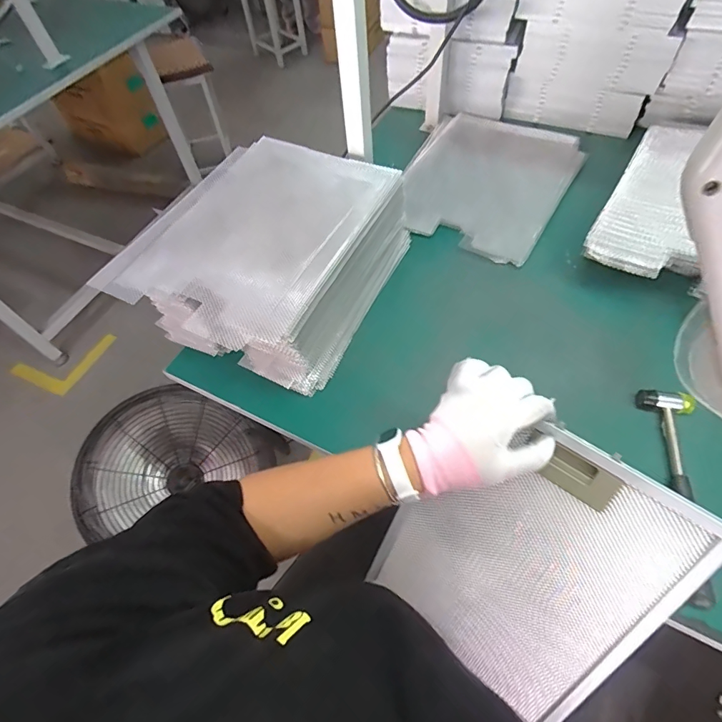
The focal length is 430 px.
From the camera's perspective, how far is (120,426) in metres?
0.965

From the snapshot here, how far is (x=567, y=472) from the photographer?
412mm

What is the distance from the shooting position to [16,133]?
1915 millimetres

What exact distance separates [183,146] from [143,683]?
2.138 m

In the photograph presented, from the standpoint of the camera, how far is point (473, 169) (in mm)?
810

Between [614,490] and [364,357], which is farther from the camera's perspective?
[364,357]

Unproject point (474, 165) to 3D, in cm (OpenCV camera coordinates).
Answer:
(21.3, -36.8, 81.6)

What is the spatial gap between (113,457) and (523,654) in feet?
2.895

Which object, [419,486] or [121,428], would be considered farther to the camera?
[121,428]

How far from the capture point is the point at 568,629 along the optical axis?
45.9 cm

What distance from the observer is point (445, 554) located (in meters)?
0.538

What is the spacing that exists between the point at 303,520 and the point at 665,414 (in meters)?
0.464

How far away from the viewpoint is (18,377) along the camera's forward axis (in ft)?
5.079

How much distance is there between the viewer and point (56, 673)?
200mm

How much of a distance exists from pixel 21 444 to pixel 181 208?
1.567 meters

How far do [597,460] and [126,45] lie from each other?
62.67 inches

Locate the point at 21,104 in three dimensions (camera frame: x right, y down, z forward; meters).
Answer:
(-0.876, -0.660, 1.116)

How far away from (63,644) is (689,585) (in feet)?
1.495

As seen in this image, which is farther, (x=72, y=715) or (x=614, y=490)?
(x=614, y=490)

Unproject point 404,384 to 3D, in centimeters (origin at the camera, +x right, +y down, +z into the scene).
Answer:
(7.3, 4.0, 72.7)

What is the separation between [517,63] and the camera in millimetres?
825

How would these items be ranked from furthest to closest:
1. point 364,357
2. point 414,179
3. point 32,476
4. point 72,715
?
point 32,476
point 414,179
point 364,357
point 72,715

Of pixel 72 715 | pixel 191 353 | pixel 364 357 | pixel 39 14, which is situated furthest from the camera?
pixel 39 14
